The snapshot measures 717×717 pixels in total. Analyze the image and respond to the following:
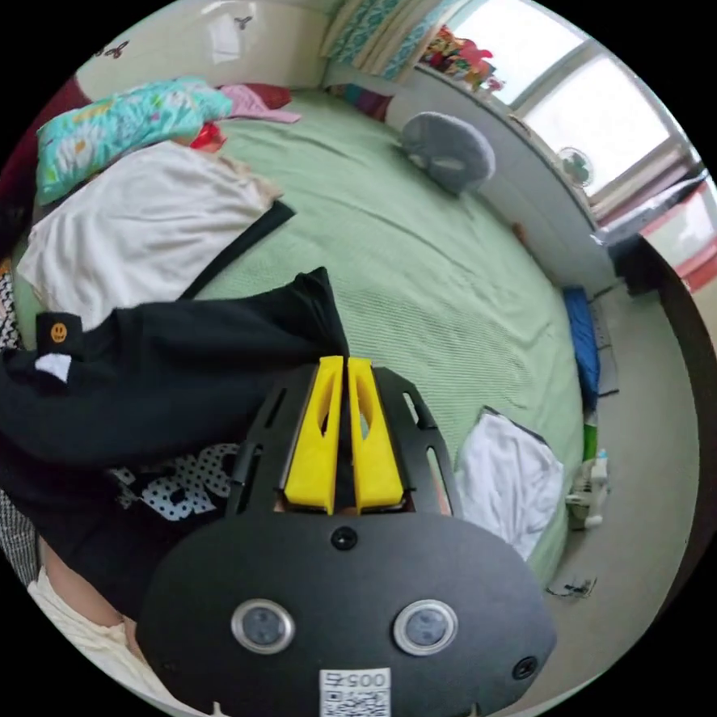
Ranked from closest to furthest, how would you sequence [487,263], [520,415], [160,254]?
[160,254] < [520,415] < [487,263]

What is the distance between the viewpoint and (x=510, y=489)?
0.305m

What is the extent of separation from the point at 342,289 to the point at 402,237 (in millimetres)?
252

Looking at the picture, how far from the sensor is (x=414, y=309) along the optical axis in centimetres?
43.0

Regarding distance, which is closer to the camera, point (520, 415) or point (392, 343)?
point (392, 343)

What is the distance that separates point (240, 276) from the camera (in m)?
0.313

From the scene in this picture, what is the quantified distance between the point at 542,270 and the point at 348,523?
1.594 metres

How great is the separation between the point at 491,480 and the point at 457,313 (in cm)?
35.2

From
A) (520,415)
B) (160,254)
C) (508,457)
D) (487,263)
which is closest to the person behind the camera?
(160,254)

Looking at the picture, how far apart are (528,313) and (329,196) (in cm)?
75.6

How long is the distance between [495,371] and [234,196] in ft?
1.991

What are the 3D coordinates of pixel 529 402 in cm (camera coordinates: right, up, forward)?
(46.9, -11.7, 51.5)

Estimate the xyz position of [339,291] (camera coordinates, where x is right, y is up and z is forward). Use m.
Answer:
(-0.031, 0.114, 0.374)

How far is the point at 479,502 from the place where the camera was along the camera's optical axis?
0.293 m

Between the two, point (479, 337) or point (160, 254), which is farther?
point (479, 337)

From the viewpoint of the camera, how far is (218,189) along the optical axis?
235 mm

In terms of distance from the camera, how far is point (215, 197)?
0.233 meters

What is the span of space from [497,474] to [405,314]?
334mm

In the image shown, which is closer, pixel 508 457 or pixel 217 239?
pixel 217 239

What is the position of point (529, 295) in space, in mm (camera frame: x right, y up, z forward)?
(709, 264, 768)

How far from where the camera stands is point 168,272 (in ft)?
0.677

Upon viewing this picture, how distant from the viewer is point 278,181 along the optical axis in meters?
0.413

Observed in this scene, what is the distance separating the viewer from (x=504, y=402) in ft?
1.517
